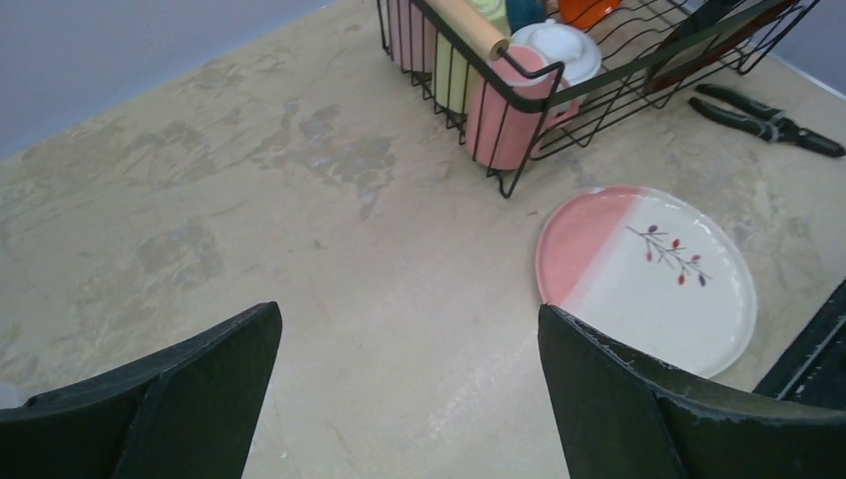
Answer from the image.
- Swinging the camera to the right, is the plate at [641, 268] lost from view later or earlier than the middle of the current shot?
- Later
- Would rotating the camera to the right push the plate at [641, 268] further from the centre of view?
- No
